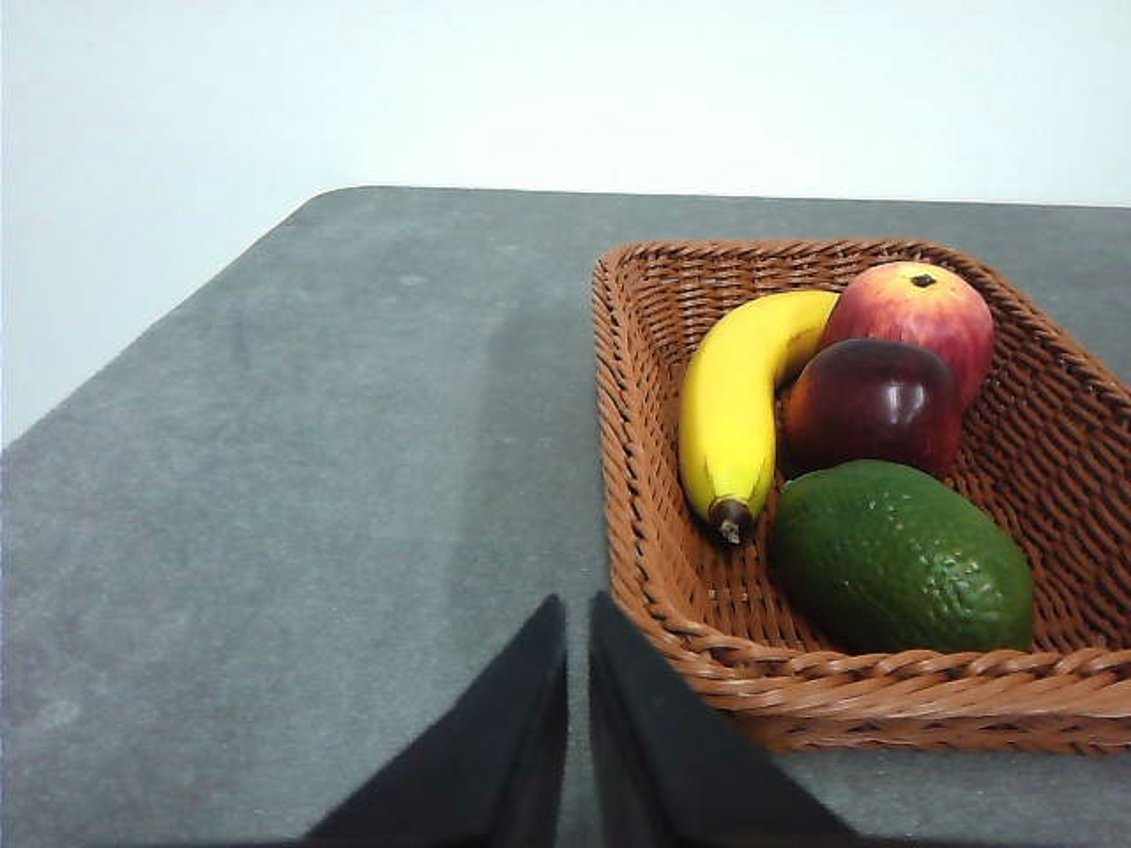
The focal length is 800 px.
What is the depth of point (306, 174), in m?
0.72
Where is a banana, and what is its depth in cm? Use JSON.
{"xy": [734, 407], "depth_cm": 30.9}
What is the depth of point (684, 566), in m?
0.26
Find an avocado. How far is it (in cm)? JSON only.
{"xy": [902, 557], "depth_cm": 22.9}
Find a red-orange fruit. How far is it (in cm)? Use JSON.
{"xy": [910, 310], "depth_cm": 32.9}
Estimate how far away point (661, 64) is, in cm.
65.4
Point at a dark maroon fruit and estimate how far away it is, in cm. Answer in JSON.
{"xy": [870, 403], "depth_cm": 29.0}
